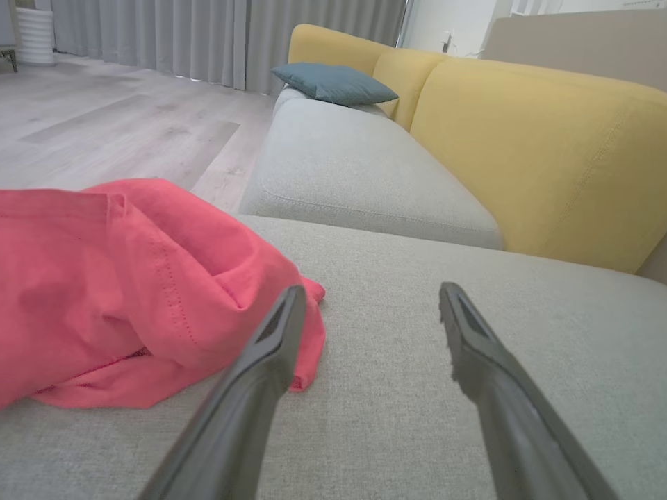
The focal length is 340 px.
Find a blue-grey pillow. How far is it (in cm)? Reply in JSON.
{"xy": [340, 85], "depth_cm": 158.6}
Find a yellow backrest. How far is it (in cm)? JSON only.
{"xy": [575, 150], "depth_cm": 65.3}
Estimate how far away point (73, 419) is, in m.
0.19
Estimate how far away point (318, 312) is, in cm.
27.2
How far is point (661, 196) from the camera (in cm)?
66.8
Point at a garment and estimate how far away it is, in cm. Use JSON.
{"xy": [103, 287], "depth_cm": 18.0}
